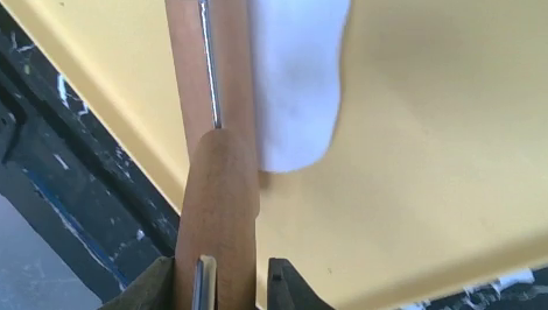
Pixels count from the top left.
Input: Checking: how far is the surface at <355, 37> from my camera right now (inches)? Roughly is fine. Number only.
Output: 8
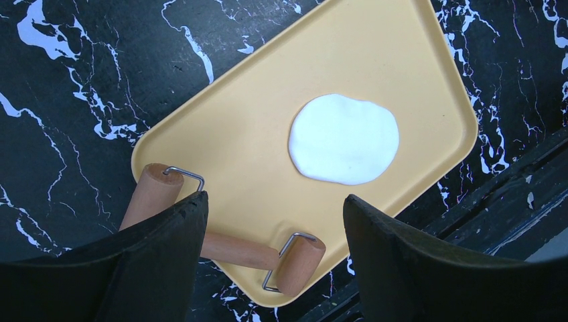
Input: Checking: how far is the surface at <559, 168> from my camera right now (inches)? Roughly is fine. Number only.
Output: 15
